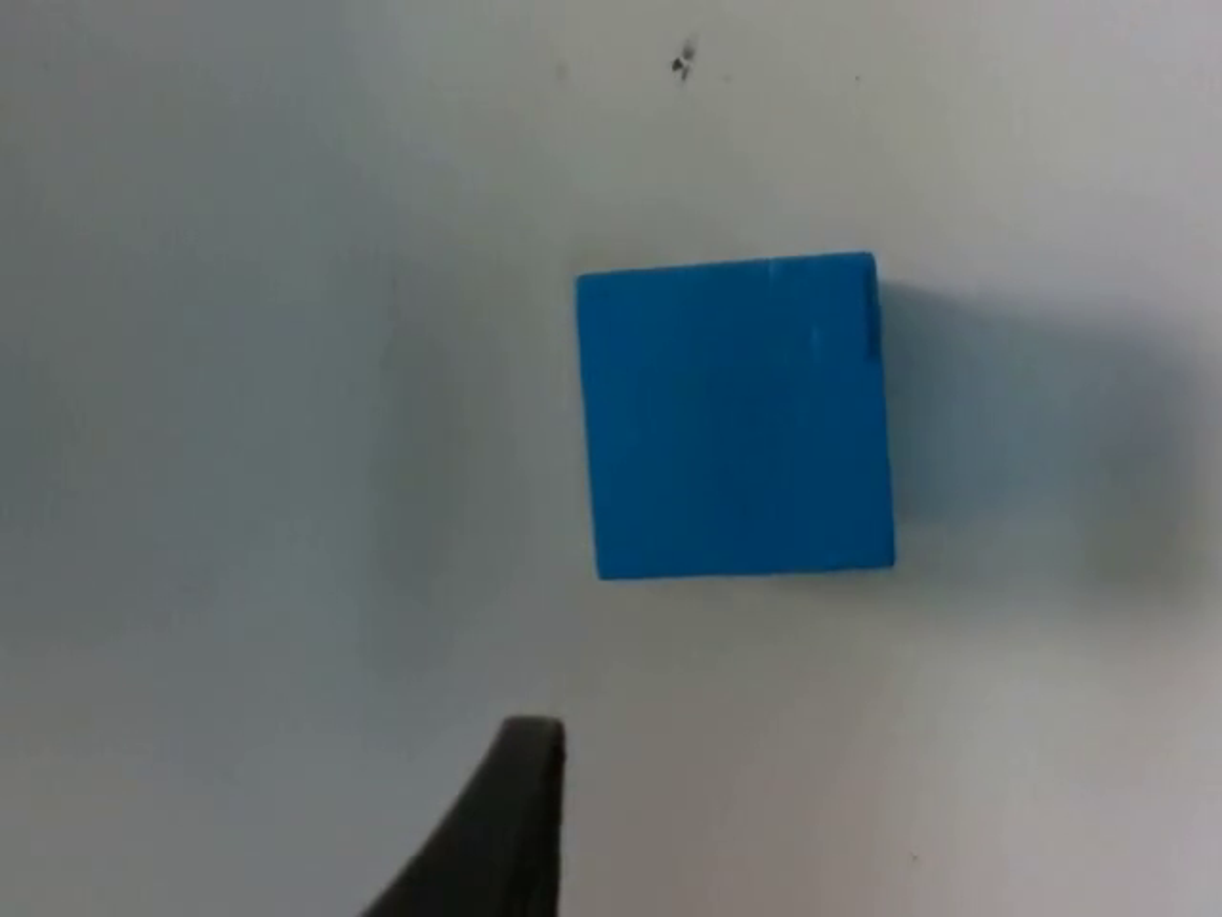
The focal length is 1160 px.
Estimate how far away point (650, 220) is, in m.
0.243
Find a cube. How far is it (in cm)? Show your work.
Pixel: (736, 415)
Opposite edges: (725, 262), (744, 574)
Size in the image = sqrt((744 - 725)**2 + (574 - 262)**2) = 313 px
Actual size ~ 5.2 cm
Depth = focal length * actual size / size in the image = 1160 * 5.2 / 313 = 19.3 cm
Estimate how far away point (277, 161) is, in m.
0.254
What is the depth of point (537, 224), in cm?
24.7
